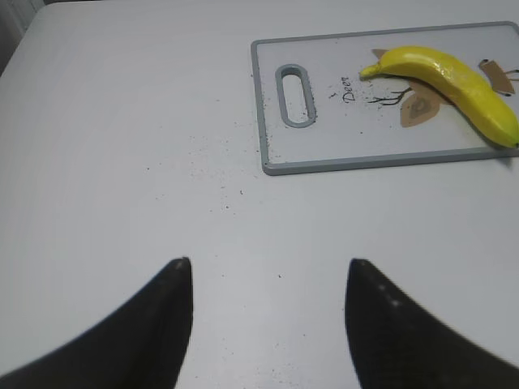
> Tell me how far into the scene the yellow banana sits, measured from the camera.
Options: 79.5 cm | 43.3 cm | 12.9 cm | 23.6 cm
43.3 cm
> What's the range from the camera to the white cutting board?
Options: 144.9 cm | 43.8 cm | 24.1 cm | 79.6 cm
43.8 cm
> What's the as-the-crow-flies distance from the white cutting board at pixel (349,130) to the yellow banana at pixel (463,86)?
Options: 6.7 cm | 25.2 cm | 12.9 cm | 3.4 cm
12.9 cm
